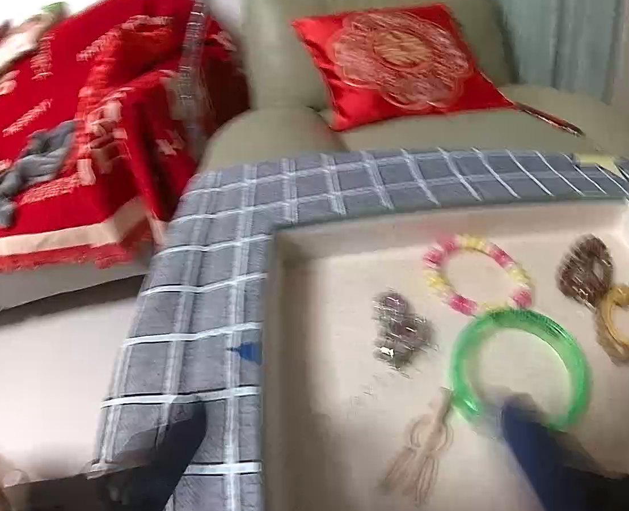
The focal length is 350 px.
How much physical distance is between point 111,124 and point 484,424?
74.9 centimetres

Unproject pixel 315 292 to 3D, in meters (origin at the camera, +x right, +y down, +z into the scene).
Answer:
(0.001, 0.023, 0.214)

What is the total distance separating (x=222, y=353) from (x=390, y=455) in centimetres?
11.2

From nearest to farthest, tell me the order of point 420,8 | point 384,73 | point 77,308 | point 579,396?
point 579,396 < point 384,73 < point 420,8 < point 77,308

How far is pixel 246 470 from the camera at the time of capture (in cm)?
14.4

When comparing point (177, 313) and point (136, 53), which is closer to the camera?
point (177, 313)

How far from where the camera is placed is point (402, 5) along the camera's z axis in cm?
77.3

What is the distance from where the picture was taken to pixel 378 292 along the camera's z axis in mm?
206

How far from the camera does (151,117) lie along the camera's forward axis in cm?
61.3

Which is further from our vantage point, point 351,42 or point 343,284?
point 351,42

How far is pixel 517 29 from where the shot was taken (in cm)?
85.3

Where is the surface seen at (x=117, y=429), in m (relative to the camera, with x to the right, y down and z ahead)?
(-0.118, 0.095, 0.162)

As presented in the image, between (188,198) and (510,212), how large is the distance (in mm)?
284

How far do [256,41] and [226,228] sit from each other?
2.600 ft

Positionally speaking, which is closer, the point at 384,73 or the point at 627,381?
the point at 627,381

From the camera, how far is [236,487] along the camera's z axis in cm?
13.8

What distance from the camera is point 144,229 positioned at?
0.73 metres

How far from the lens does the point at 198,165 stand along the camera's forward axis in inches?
27.26

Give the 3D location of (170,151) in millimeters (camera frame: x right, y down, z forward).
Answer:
(-295, -216, 650)

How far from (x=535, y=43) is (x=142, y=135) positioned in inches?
44.26

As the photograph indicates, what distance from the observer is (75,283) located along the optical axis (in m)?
0.89

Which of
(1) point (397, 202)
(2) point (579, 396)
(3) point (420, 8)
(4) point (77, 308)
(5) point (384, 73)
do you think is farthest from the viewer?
(4) point (77, 308)

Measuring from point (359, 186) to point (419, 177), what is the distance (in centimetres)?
5.6
